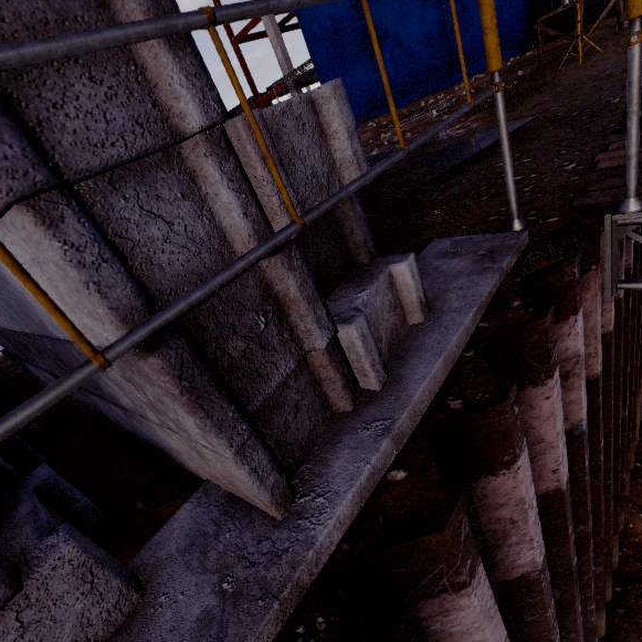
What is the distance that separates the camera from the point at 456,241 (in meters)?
2.35

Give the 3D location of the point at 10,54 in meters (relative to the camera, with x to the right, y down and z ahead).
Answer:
(-0.51, -0.43, 0.58)

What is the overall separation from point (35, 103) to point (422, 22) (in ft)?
69.8

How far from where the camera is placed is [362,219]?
1699 millimetres

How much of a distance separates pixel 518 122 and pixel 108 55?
4.99 meters

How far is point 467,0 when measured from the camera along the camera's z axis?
1502 cm

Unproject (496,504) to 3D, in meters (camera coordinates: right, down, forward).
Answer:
(0.75, 0.79, 1.51)

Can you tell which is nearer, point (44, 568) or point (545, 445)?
point (44, 568)

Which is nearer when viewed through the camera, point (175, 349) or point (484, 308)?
point (175, 349)

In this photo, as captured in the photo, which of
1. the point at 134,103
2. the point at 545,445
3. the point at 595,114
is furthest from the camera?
the point at 595,114

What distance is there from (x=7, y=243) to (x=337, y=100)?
1150 millimetres

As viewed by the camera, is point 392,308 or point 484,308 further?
point 484,308

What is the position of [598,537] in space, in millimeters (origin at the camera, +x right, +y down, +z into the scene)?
(2886, 2258, 3649)

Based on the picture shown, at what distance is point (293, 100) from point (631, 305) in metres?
4.14

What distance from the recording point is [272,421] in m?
1.19

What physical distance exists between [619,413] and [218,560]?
4.46 metres

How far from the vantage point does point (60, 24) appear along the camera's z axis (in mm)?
734

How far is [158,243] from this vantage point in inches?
37.9

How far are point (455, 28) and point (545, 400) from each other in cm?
173

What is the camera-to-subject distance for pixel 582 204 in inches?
83.7

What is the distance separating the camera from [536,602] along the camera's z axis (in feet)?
6.48

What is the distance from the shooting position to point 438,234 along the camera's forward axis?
2671mm

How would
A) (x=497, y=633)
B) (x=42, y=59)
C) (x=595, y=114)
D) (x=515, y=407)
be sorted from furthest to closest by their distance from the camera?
(x=595, y=114) → (x=497, y=633) → (x=515, y=407) → (x=42, y=59)
